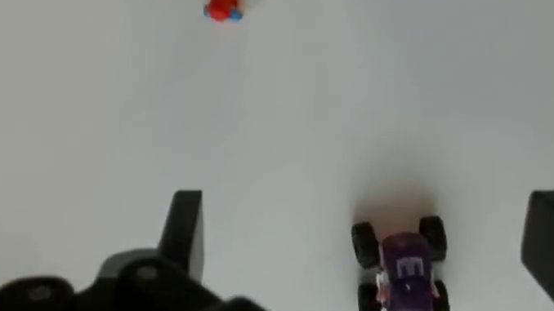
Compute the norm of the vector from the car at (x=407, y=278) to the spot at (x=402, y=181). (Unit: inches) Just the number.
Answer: 2.3
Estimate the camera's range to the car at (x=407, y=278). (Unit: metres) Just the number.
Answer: 0.346
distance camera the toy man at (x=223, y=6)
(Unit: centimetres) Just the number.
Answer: 32.6
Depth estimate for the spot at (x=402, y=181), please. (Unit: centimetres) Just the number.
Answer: 37.1
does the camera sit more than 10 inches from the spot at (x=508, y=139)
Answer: Yep.
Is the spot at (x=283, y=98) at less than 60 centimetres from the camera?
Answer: Yep.
